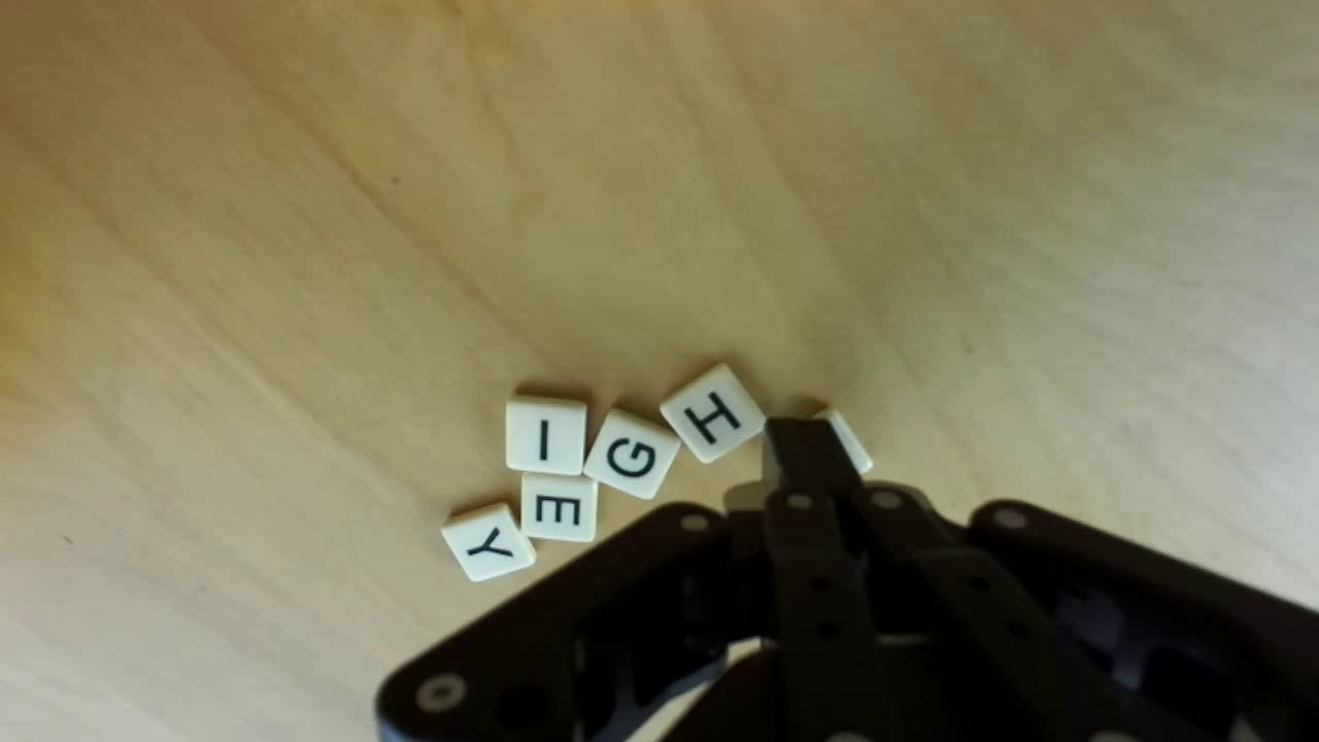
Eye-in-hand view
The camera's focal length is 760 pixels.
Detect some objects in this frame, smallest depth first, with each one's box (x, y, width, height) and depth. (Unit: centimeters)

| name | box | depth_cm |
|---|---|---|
| white letter tile | [661, 364, 105, 99] | 17.6 |
| white letter tile | [506, 396, 81, 79] | 17.9 |
| white letter tile | [584, 409, 97, 91] | 18.1 |
| white letter tile | [521, 473, 77, 69] | 18.8 |
| white letter tile | [441, 503, 95, 78] | 19.3 |

